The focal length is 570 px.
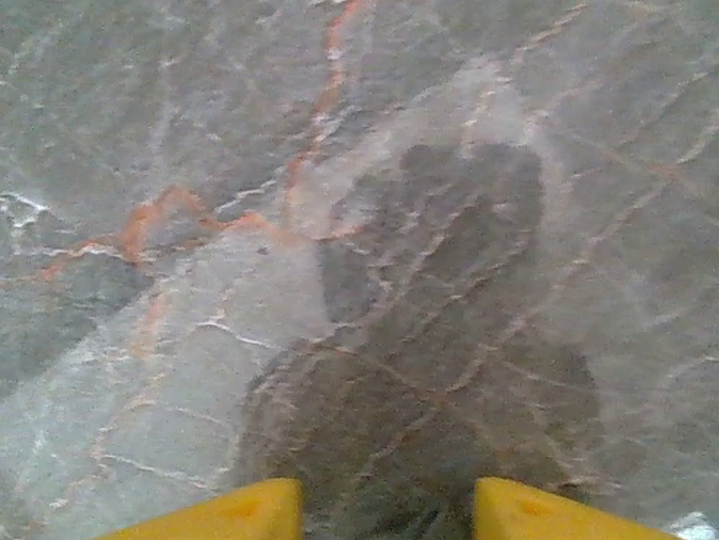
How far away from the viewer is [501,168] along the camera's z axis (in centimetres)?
8.8

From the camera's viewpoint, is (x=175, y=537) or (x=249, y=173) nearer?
(x=175, y=537)

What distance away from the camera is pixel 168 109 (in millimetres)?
94

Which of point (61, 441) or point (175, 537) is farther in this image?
point (61, 441)

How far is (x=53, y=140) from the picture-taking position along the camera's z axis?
9.8cm

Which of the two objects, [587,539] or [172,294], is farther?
[172,294]

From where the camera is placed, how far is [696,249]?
0.277 feet

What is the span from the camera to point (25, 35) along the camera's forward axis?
9.7cm

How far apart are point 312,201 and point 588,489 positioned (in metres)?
0.065

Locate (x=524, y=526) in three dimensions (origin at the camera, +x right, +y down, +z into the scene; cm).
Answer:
(2.1, 3.3, 7.1)

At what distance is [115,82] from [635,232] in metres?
0.086

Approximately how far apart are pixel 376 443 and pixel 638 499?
0.144 ft

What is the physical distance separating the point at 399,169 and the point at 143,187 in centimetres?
4.3

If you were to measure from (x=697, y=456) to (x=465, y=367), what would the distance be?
0.040 m

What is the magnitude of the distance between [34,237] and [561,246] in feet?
0.289

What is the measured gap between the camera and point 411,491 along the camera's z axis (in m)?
0.095

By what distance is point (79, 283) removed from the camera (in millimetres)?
100

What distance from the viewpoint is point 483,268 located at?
0.089 meters

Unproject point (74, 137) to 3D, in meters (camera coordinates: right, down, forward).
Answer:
(-0.047, -0.022, 0.097)

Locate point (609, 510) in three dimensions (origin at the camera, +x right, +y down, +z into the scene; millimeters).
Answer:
(41, 40, 90)

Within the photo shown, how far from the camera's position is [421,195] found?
0.294 ft
